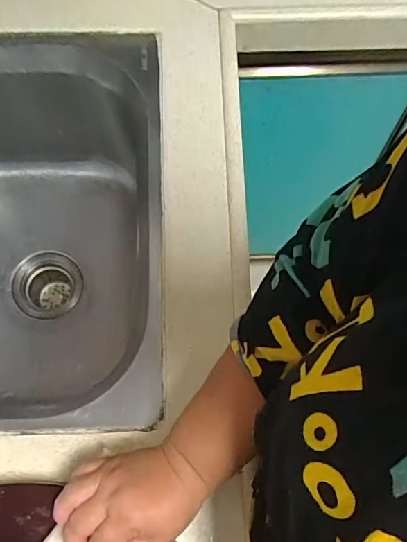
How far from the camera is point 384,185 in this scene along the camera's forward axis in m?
0.268

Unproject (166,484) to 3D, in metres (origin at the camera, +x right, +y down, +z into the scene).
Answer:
(-0.029, 0.169, 0.329)

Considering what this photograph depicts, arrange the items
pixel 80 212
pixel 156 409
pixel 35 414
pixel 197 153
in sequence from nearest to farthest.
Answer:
pixel 156 409
pixel 197 153
pixel 35 414
pixel 80 212

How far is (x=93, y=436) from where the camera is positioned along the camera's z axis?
17.23 inches

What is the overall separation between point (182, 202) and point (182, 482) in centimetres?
32.0

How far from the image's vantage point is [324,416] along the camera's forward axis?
0.694 ft

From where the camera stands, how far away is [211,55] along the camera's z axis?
642mm

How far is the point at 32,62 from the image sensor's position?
66.1 cm

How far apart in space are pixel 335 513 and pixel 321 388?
0.061 meters

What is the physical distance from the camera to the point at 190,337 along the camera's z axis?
19.11 inches

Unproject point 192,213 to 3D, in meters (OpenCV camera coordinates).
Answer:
(-0.012, -0.058, 0.542)

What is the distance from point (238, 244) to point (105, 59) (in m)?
0.302

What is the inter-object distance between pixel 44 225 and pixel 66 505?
552mm

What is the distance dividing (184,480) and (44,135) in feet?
1.988

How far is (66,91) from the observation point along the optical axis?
0.689 metres

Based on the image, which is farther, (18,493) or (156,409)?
(156,409)

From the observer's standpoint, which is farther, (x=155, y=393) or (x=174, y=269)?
(x=174, y=269)

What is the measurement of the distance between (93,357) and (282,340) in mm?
419

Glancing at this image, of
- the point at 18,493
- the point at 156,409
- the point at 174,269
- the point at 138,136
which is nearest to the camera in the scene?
the point at 18,493

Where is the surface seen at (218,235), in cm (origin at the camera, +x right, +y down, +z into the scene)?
(1.6, -3.3, 53.4)

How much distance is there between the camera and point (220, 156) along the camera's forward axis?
581 mm

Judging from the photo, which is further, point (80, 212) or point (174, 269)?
point (80, 212)

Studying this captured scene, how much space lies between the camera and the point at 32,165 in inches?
31.57
